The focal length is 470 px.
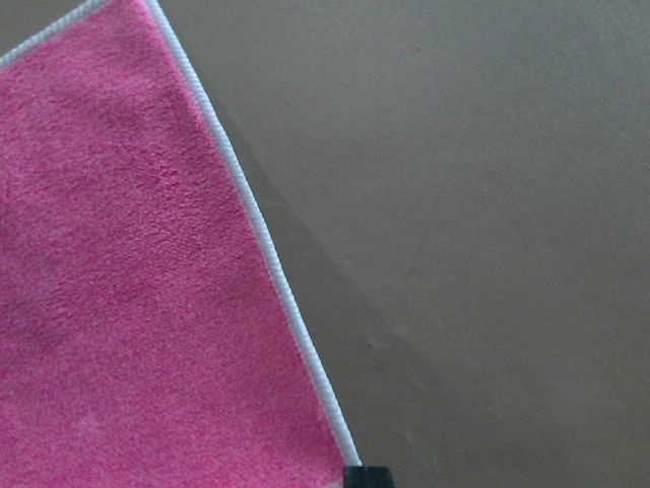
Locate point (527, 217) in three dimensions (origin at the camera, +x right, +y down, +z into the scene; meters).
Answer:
(0.081, -0.010, 0.190)

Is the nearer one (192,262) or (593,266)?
(593,266)

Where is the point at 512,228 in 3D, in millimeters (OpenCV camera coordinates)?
(75, -6, 191)

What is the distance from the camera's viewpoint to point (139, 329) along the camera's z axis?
0.684 ft

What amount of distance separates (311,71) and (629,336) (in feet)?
0.553

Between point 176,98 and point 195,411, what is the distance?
13.8 cm

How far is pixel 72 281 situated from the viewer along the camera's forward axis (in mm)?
215

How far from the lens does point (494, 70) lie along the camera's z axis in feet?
0.631

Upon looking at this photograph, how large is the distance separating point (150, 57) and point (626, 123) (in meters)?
0.203

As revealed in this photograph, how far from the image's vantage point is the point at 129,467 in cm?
20.4

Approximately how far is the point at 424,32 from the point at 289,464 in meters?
0.186

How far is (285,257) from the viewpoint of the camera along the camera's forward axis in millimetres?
206

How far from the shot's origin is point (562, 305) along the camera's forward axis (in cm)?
18.7

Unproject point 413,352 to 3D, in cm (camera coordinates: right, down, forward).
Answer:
(3.7, 4.6, 19.7)

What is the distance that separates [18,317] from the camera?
0.712 ft

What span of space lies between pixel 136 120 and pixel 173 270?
0.070 meters

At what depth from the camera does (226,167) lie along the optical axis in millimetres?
208

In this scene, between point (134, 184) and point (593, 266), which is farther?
point (134, 184)

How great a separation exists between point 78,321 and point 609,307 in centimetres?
22.7

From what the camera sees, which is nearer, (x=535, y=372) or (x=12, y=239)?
(x=535, y=372)

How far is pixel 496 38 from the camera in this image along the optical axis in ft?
0.631
